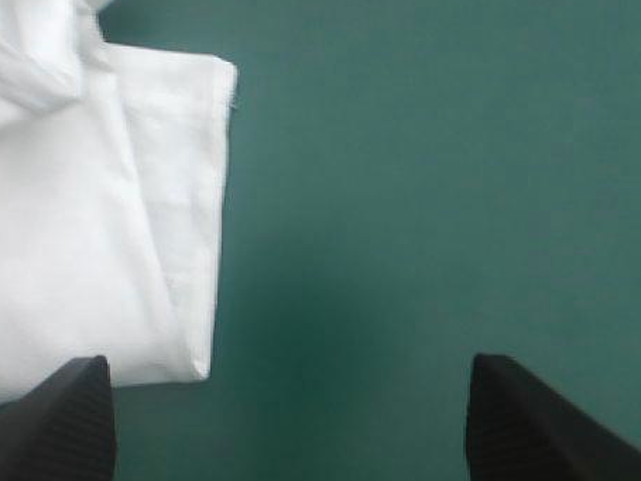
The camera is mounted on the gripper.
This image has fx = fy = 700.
**Question:** Tell me how far into the scene point (456, 463) sits, measured from the camera. Answer in centimeters.
**Answer:** 27.1 cm

**Question:** Let me check the distance from point (527, 320) to point (456, 463). Answer in centimeters.
**Answer:** 6.0 cm

**Question:** Quick one: depth of point (345, 329)? Answer in centimeters.
**Answer:** 27.1 cm

**Question:** Would point (404, 196) be more than 40 cm from the camera in this shot? Write 1 for yes and 0 for no.
**Answer:** 0

